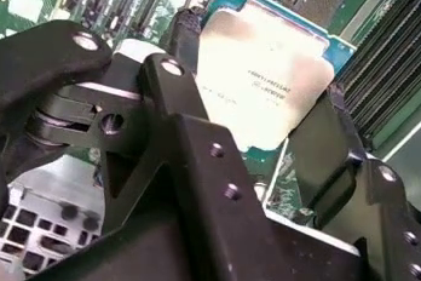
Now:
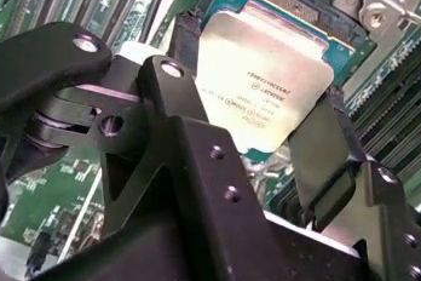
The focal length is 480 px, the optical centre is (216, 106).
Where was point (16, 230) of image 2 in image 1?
[83, 149]
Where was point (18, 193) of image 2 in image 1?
hidden
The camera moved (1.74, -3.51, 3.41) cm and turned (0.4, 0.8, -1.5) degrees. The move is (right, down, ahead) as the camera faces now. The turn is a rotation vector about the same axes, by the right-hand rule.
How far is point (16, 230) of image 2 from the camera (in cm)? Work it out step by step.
Same point in image 1: (83, 149)
Lens distortion: small
With the camera's turn undone = (83, 149) rotated by (-0.4, -0.8, 1.5) degrees = (75, 149)
Parallax in y = 149 − 230 = -81 px
Pixels from centre = 149 − 106 = 43 px
Depth = (focal length × move down − pixels from centre × move ahead) ÷ parallax = (480 × (-3.51) − 43 × 3.41) ÷ (-81) = (-1684.8 − 146.63) ÷ (-81) = -1831.43 ÷ (-81) = 22.6 cm
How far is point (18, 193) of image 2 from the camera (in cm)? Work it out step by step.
Same point in image 1: hidden, so can't triangulate
Estimated depth ≈ 20.8 cm
